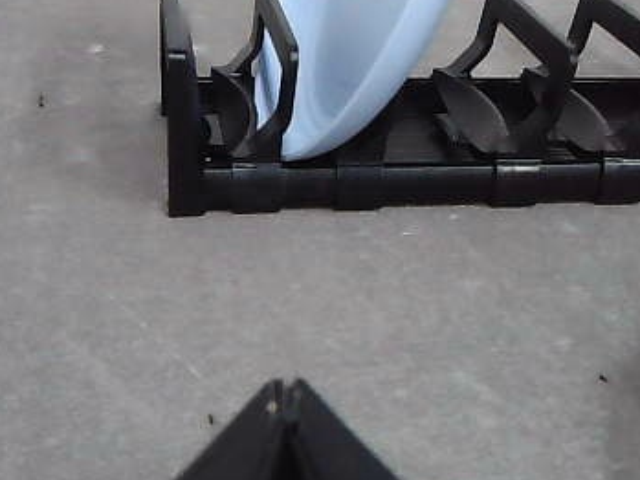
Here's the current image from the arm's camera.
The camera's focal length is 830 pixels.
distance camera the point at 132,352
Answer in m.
0.300 meters.
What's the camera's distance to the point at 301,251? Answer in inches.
14.3 inches.
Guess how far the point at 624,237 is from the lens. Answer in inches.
15.7 inches.
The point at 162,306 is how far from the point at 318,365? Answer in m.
0.067 meters.
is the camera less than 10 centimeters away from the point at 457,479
No.
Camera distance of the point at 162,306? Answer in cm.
32.3 centimeters.
